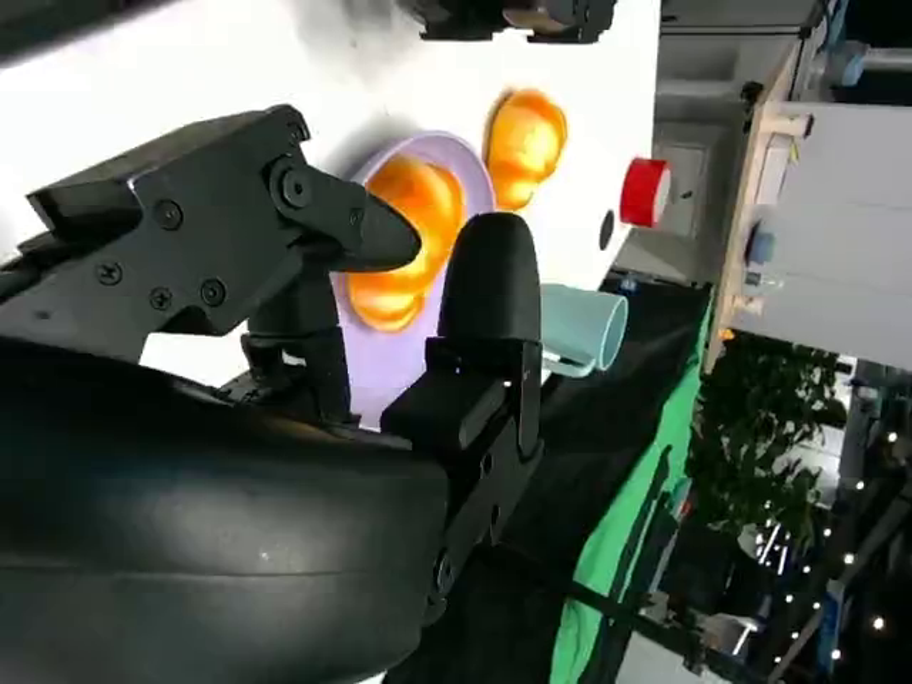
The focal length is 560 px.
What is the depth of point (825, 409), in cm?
387.8
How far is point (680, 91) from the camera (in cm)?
195.5
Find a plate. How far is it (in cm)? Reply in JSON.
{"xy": [385, 378], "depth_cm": 38.4}
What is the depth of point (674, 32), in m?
2.094
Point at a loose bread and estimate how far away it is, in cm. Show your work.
Position in the image: (525, 136)
Endpoints: (486, 147), (562, 153)
Size in pixels = √((562 − 486)² + (153 − 147)²) = 76 px
True size ≈ 6.3 cm
Distance = focal length × true size / size in pixels = 560 × 6.3 / 76 = 46.4 cm
